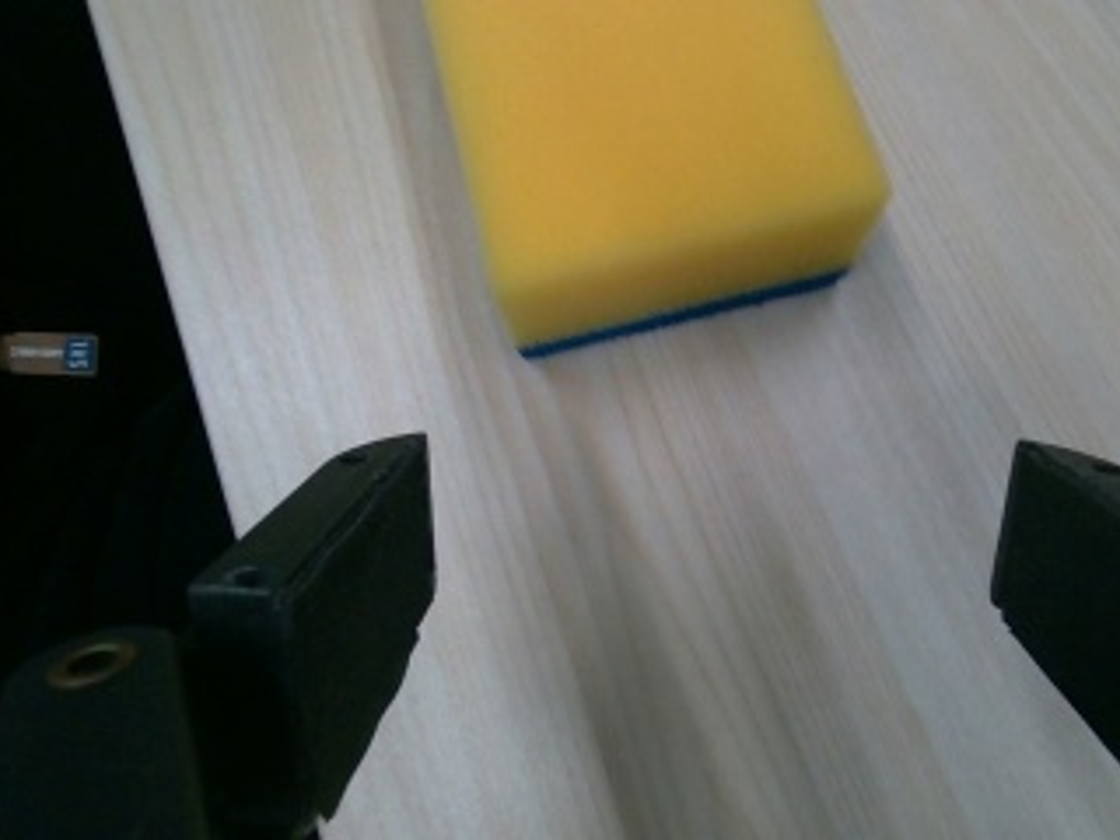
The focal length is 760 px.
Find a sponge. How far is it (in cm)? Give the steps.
Location: (652, 148)
Edge pixels: (466, 182), (847, 90)
Apparent size = √((847 - 466)² + (182 - 90)²) = 392 px
Physical size ≈ 6.8 cm
Depth = focal length · physical size / apparent size = 760 · 6.8 / 392 = 13.2 cm
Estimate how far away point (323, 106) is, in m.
0.169
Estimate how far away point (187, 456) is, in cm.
23.9
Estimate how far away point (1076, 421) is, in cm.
15.4
